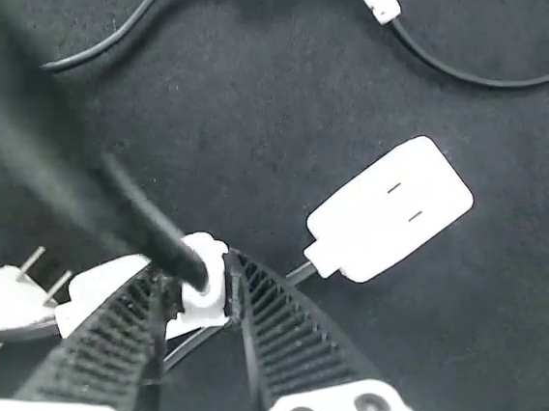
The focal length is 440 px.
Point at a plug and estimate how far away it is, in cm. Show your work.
Pixel: (410, 195)
Opposite edges: (314, 265), (449, 166)
Span in the image = sqrt((449 - 314)^2 + (265 - 166)^2) = 167 px
Physical span: about 5.5 cm
Depth = focal length * physical span / span in the image = 440 * 5.5 / 167 = 14.5 cm
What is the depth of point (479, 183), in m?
0.168
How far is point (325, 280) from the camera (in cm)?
16.4
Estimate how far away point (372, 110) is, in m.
0.168
